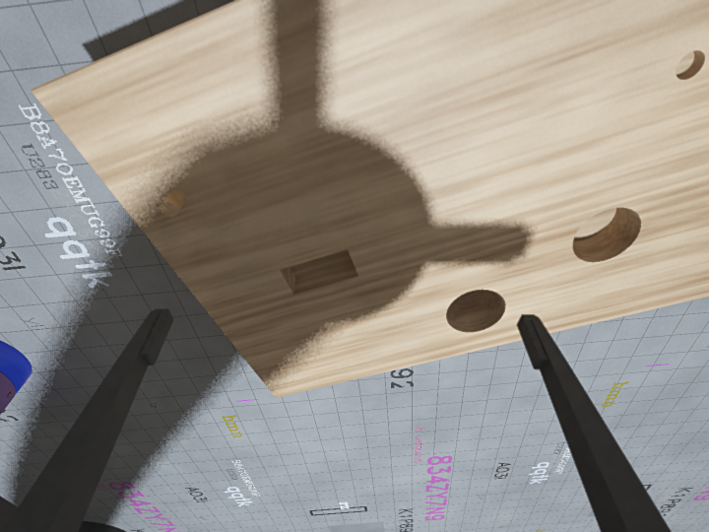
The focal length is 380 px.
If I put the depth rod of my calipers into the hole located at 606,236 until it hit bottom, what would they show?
15 mm
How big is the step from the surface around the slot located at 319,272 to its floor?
10 mm
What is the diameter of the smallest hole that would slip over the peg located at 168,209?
5 mm
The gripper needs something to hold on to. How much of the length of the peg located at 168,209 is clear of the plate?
8 mm
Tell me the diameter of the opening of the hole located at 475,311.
25 mm
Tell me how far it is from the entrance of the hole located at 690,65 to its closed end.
4 mm
